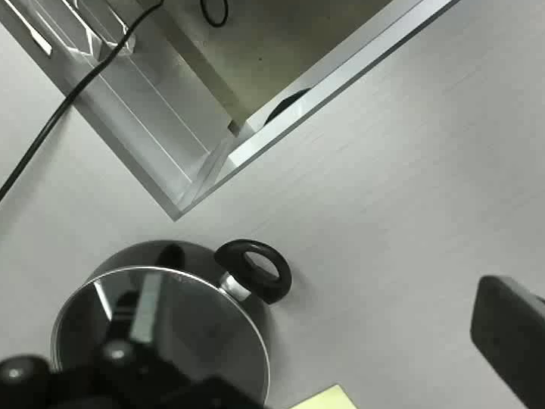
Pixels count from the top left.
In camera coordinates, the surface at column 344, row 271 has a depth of 26.3 inches.
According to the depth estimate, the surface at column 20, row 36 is 23.8 inches from the camera.
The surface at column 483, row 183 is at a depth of 24.5 inches.
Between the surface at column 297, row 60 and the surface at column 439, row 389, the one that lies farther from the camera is the surface at column 297, row 60.
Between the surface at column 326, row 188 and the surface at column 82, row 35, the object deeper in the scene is the surface at column 82, row 35.
